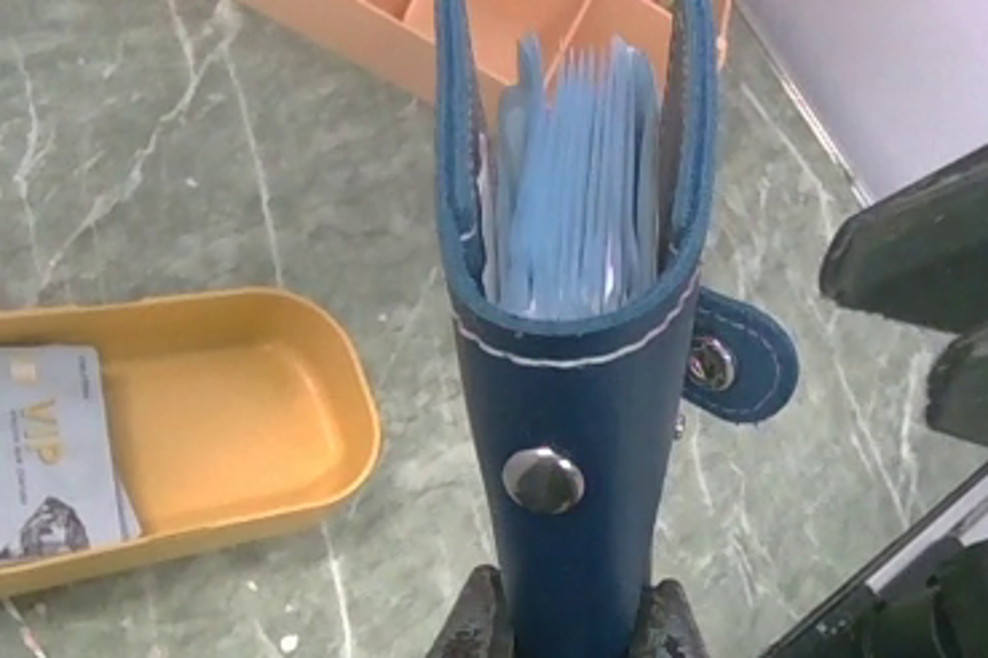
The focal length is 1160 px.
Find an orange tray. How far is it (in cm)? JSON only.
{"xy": [293, 410], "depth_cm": 52.7}
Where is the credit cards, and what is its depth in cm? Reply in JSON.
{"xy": [22, 456], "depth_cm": 43.6}
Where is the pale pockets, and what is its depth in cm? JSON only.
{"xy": [574, 183], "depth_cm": 10.2}
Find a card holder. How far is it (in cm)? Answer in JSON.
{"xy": [574, 383], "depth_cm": 9.2}
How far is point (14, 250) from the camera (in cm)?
49.1
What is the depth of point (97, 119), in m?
0.533
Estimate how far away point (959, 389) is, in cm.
14.3
